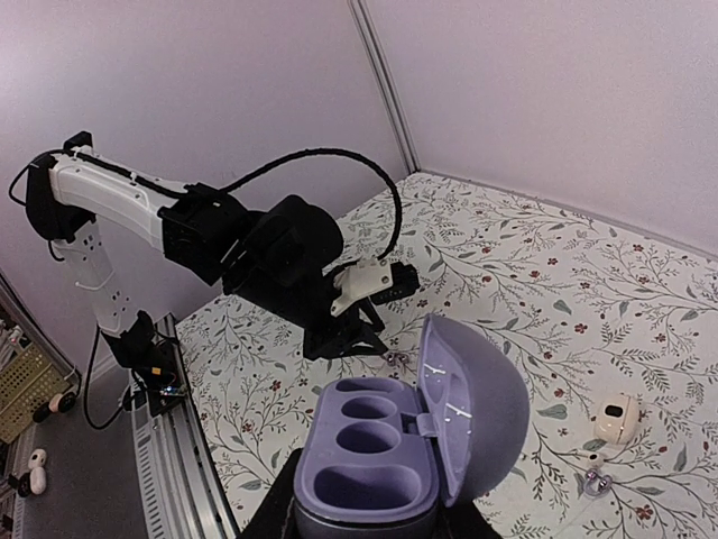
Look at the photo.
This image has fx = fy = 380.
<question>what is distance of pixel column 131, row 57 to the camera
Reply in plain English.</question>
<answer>Pixel column 131, row 57 sits 59.9 centimeters from the camera.</answer>
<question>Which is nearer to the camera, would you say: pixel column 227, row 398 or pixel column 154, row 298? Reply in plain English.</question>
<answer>The nearer to the camera, of pixel column 227, row 398 and pixel column 154, row 298, is pixel column 227, row 398.</answer>
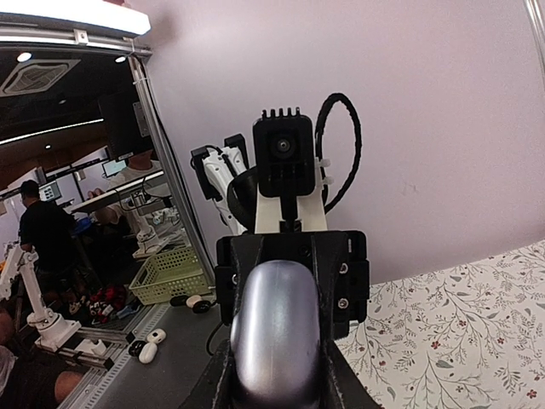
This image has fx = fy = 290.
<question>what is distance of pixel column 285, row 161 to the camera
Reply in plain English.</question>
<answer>Pixel column 285, row 161 sits 17.6 centimeters from the camera.</answer>
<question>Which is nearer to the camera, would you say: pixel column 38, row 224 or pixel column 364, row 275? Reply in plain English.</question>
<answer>The nearer to the camera, of pixel column 38, row 224 and pixel column 364, row 275, is pixel column 364, row 275.</answer>
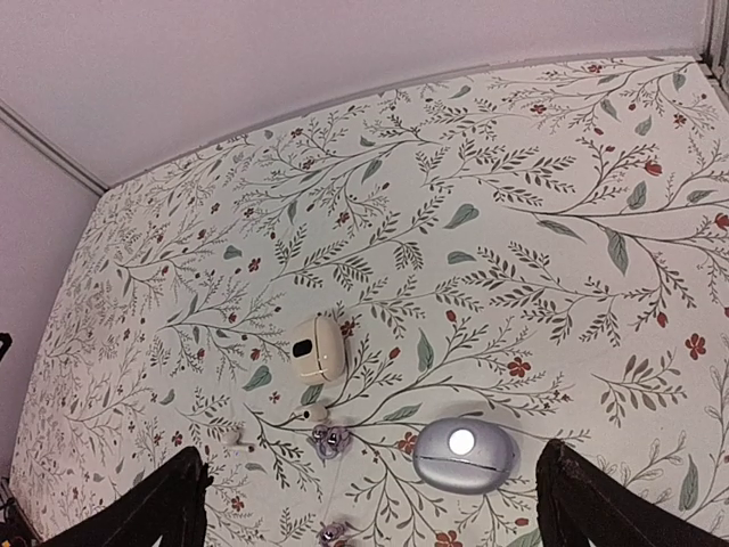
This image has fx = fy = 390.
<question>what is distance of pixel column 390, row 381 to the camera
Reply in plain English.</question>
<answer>Pixel column 390, row 381 sits 27.7 centimeters from the camera.</answer>
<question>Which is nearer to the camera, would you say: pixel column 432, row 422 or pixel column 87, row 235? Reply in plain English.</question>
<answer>The nearer to the camera, of pixel column 432, row 422 and pixel column 87, row 235, is pixel column 432, row 422.</answer>
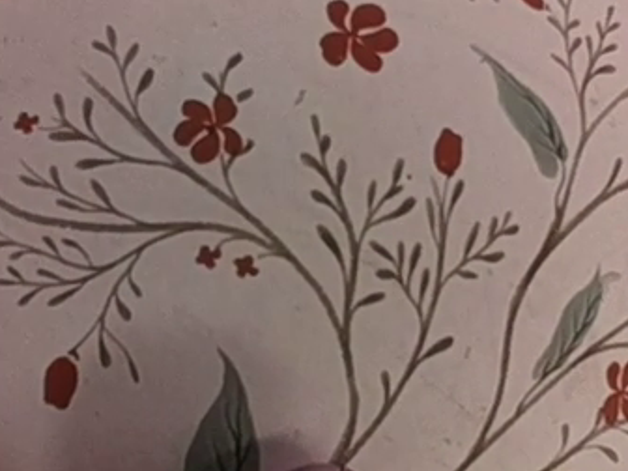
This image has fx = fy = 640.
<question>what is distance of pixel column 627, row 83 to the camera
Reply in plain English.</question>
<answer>Pixel column 627, row 83 sits 14.3 centimeters from the camera.</answer>
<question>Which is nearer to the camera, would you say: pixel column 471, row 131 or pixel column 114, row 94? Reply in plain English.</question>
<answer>The nearer to the camera, of pixel column 471, row 131 and pixel column 114, row 94, is pixel column 114, row 94.</answer>
